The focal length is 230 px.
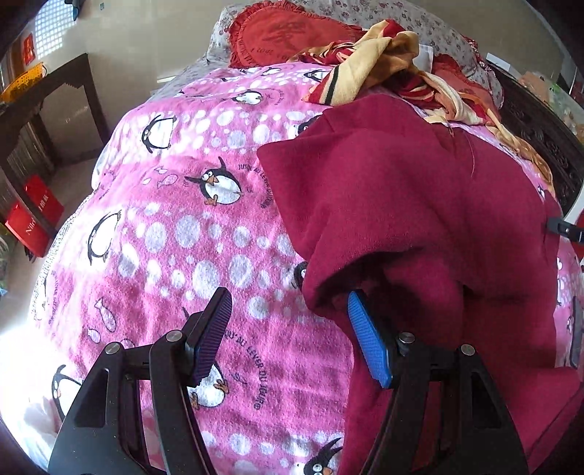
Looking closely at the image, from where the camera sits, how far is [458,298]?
4.16 inches

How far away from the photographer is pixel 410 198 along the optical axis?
11.4 centimetres

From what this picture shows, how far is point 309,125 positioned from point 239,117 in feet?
0.242

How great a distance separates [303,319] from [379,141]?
13.2 centimetres

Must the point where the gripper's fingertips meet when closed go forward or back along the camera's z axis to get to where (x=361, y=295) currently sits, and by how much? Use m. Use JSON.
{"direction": "back", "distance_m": 0.020}

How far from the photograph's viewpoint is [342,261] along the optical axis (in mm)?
109

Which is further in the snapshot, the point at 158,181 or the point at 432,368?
the point at 158,181

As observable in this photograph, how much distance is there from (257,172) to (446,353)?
0.604 feet

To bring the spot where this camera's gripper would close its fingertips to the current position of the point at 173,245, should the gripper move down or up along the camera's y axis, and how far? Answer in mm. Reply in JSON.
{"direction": "up", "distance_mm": 31}

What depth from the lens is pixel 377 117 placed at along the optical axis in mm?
177

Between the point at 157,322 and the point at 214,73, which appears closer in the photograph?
the point at 157,322

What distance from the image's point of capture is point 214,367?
0.112 m

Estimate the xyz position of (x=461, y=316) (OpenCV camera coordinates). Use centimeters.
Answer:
(11.0, 4.9, 10.6)

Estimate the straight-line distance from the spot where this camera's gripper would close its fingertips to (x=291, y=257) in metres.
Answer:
0.034

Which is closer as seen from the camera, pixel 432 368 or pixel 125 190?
pixel 432 368

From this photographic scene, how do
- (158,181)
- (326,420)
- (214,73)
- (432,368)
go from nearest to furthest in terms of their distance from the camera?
(432,368) < (326,420) < (158,181) < (214,73)

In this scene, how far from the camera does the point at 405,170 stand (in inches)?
4.91

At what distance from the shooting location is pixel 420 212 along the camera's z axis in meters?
0.109

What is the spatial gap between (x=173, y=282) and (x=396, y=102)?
255 millimetres

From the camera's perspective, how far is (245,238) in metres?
0.156

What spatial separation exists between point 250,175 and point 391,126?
5.39 inches

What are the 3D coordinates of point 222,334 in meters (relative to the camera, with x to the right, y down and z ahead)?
(-0.031, 0.045, 0.096)

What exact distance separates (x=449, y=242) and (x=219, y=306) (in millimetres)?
125

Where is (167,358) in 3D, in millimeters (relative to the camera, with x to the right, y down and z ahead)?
(-42, 41, 61)

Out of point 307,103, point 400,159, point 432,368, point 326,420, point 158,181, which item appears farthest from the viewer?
point 307,103

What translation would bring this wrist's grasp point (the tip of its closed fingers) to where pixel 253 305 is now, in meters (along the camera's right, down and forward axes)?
(-0.022, 0.007, 0.006)

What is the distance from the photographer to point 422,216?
108mm
